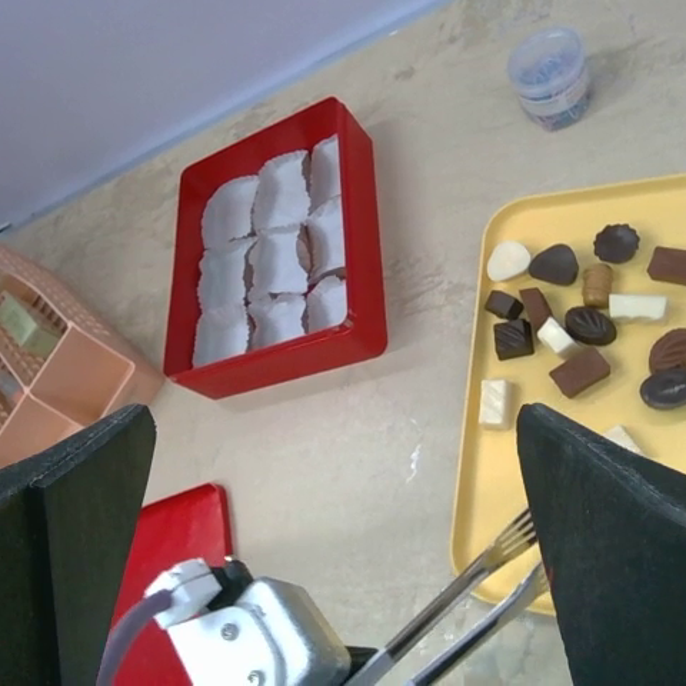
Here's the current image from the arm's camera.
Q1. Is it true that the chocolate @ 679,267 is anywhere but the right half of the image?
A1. no

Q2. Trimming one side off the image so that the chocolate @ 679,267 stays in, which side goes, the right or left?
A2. left

